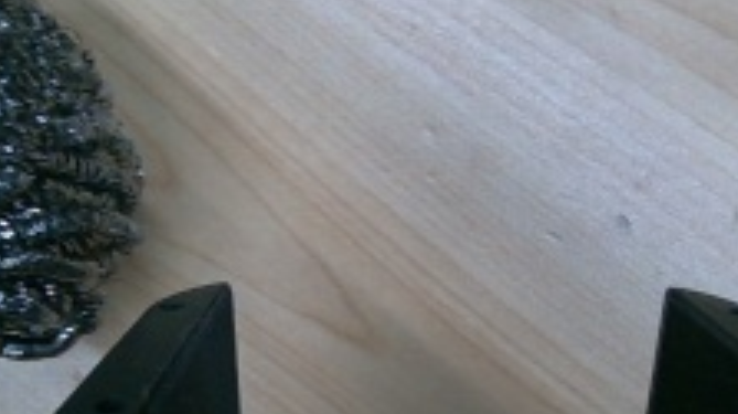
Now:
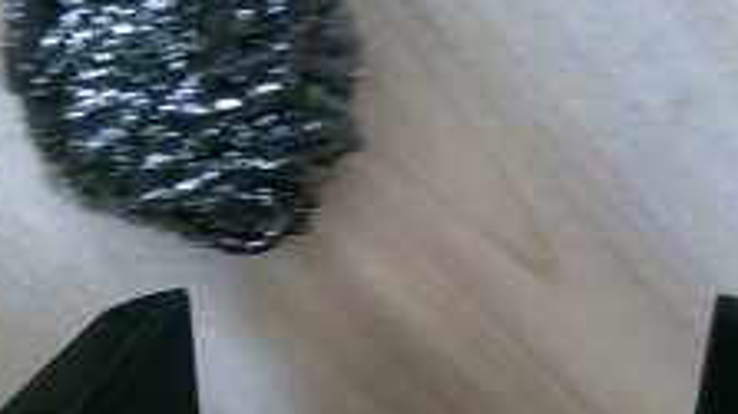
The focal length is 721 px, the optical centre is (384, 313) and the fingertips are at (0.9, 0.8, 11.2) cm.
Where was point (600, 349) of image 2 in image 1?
out of view
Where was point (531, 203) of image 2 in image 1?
[342, 278]
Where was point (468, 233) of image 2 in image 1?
[284, 314]
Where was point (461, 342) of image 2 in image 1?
out of view
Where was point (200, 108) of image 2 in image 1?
out of view
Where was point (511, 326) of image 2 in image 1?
[339, 402]
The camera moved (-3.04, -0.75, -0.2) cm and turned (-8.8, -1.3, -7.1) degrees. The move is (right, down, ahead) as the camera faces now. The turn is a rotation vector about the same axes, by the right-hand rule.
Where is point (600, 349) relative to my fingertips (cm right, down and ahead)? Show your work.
Match in image 1: out of view, so can't triangulate
Depth ≈ 13.8 cm
Right of the camera = (x − centre x) × depth ÷ focal length = (600 − 384) × 13.8 ÷ 721 = 4.1 cm
Down from the camera = (y − centre y) × depth ÷ focal length = (349 − 313) × 13.8 ÷ 721 = 0.7 cm
Offset = (right, down, depth) − fingertips = (4.1, 0.7, 13.8) − (0.9, 0.8, 11.2) = (3.2, -0.1, 2.6) cm
Between the fingers? no
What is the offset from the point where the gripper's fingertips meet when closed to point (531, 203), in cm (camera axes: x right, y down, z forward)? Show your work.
Match in image 1: (342, 278)
Lens distortion: small
With the camera's turn undone = (342, 278) rotated by (8.8, 1.3, 7.1) degrees = (369, 162)
Shift in x = 369 − 531 = -162 px
Pixels from centre = 369 − 384 = -15 px
Depth = (focal length × move right − pixels from centre × move ahead) ÷ shift = (721 × (-3.04) − (-15) × (-0.2)) ÷ (-162) = (-2191.84 − 3) ÷ (-162) = -2194.84 ÷ (-162) = 13.5 cm
Right of the camera = (x − centre x) × depth ÷ focal length = (531 − 384) × 13.5 ÷ 721 = 2.8 cm
Down from the camera = (y − centre y) × depth ÷ focal length = (203 − 313) × 13.5 ÷ 721 = -2.1 cm
Offset = (right, down, depth) − fingertips = (2.8, -2.1, 13.5) − (0.9, 0.8, 11.2) = (1.9, -2.9, 2.3) cm
Between the fingers? no
